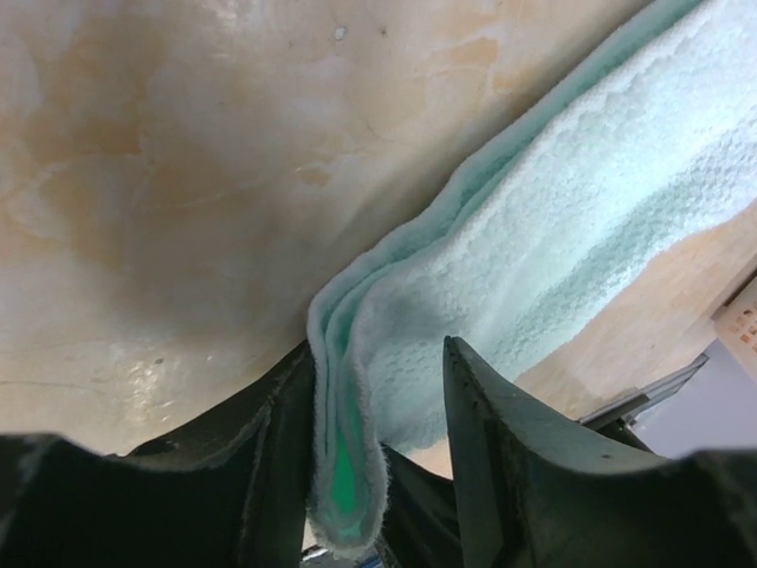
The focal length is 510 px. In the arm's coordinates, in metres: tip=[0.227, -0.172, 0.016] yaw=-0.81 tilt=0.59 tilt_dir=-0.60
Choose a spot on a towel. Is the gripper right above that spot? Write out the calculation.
Towel: pixel (672, 127)
Where the gripper would land: (378, 348)
Error right in the picture ≈ 0.123 m
Error up in the picture ≈ 0.036 m
Picture right, in the arm's axes = (cos(yaw), sin(yaw)) = (cos(-0.81), sin(-0.81)) = (0.689, -0.724)
Picture up, in the arm's axes = (-sin(yaw), cos(yaw)) = (0.724, 0.689)
Move = error right · picture right + error up · picture up = 0.123 · (0.689, -0.724) + 0.036 · (0.724, 0.689) = (0.111, -0.064) m
Goal = tip + move = (0.227, -0.172) + (0.111, -0.064) = (0.338, -0.236) m
Distance to move = √(0.111² + (-0.064)²) = 0.128 m
Lined up (within 0.02 m)? 0.128 ≥ 0.02, so no
